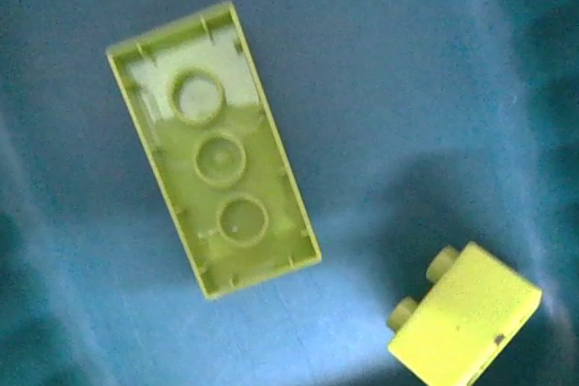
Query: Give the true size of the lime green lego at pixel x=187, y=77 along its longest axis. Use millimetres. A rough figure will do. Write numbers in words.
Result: Sixty-three millimetres
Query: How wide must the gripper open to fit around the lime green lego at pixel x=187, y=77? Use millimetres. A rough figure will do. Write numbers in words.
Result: Thirty-one millimetres
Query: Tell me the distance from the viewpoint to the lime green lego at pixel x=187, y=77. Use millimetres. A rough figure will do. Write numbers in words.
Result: One hundred twenty millimetres
